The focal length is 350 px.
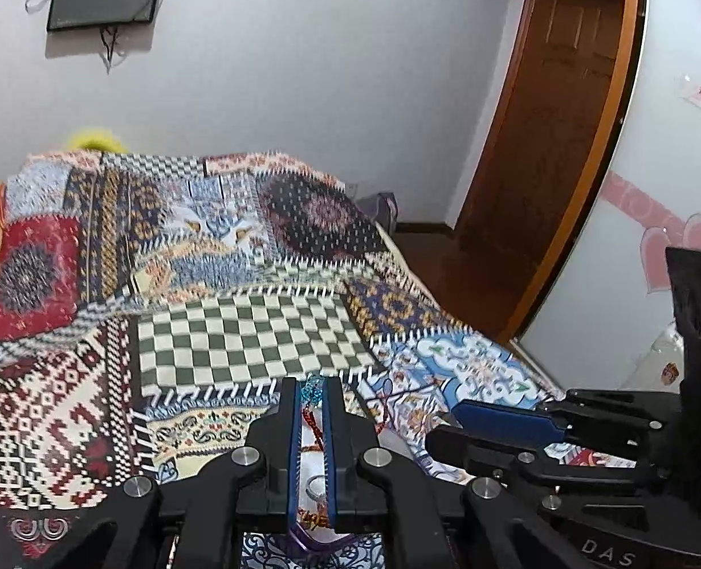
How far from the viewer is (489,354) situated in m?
0.37

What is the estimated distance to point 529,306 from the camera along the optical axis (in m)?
1.20

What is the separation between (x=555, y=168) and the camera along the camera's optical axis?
1554 mm

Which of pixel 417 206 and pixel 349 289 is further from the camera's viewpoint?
pixel 417 206

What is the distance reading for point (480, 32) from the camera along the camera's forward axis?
1532 mm

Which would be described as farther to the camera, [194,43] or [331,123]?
[331,123]

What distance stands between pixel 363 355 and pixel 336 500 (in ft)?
0.85

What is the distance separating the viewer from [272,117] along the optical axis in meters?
1.34

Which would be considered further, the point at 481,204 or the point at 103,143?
the point at 481,204

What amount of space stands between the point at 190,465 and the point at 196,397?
58 mm

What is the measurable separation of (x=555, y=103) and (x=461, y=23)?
0.66 metres

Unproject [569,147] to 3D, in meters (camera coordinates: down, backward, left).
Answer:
(-0.714, -1.464, -1.153)

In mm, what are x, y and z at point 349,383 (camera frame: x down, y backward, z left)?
(84, -288, 0)

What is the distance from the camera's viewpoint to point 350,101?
147.6 centimetres

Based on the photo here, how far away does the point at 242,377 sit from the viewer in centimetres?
25.8

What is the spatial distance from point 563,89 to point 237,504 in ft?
6.96

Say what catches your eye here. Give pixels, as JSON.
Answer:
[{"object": "beaded cord", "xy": [312, 389]}]

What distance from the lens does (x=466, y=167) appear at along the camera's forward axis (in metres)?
2.13
